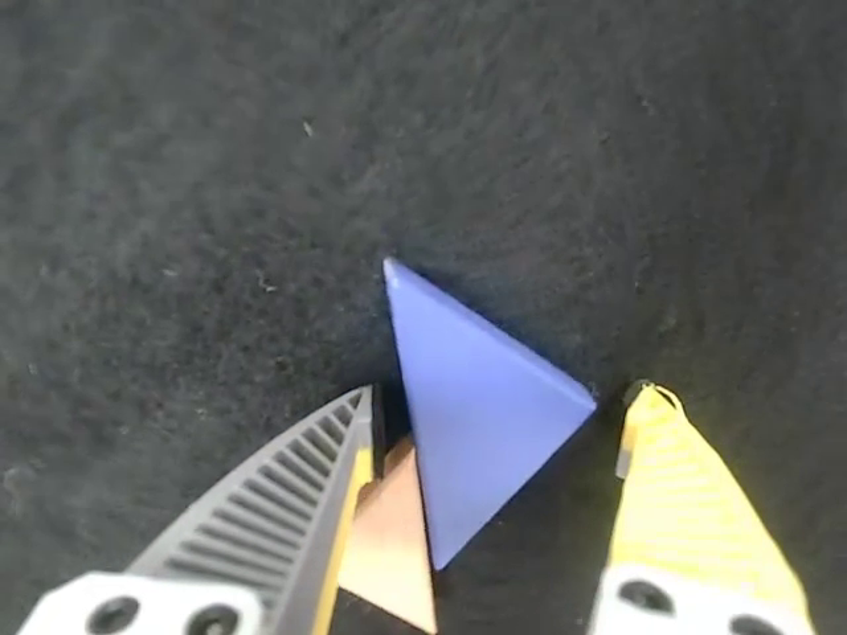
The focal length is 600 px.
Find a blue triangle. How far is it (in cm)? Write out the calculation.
Pixel: (492, 409)
Opposite edges: (410, 414), (581, 385)
Apparent size = sqrt((581 - 410)^2 + (414 - 385)^2) = 173 px
Real size: about 3.1 cm
Depth = focal length * real size / apparent size = 600 * 3.1 / 173 = 10.8 cm
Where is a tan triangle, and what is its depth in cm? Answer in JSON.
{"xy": [387, 554], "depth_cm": 11.5}
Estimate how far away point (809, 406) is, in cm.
11.9
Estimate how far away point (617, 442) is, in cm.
11.9
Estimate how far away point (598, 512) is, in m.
0.12
